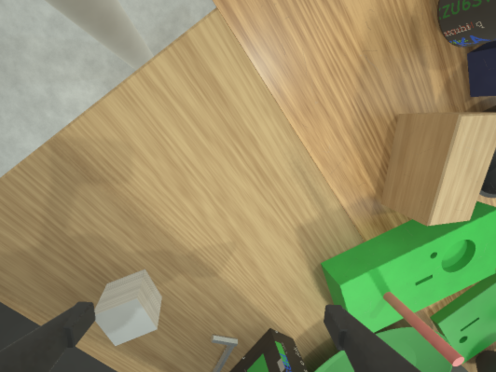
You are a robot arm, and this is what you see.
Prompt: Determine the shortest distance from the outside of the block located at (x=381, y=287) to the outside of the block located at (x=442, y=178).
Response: 23 mm.

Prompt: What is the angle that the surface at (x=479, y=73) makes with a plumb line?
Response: 0°.

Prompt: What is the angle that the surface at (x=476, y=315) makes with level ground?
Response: 1°.

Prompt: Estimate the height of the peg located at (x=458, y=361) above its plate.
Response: 66 mm.

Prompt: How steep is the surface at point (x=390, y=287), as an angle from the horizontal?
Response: 1°.

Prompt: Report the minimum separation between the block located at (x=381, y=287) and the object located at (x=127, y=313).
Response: 166 mm.

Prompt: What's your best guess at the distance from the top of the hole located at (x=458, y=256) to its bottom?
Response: 8 mm.

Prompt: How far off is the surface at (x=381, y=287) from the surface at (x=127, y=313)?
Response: 232 mm.

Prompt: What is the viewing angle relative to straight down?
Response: 22°.

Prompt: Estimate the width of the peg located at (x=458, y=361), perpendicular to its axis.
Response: 10 mm.

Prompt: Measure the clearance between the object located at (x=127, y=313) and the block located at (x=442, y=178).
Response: 236 mm.

